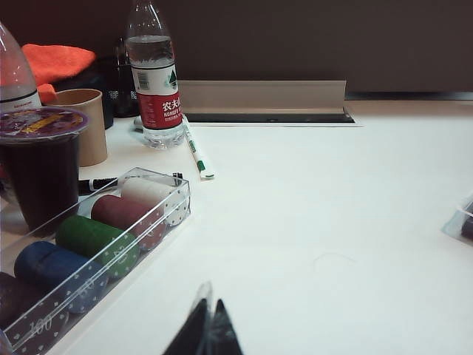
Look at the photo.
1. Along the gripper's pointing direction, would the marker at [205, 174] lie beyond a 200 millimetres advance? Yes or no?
Yes.
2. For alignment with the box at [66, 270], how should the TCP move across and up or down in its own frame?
Left by 126 millimetres, then down by 107 millimetres.
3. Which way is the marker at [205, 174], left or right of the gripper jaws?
Left.
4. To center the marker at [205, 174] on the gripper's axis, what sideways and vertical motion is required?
Left by 44 millimetres, then down by 134 millimetres.
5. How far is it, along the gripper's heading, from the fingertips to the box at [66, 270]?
126 millimetres.
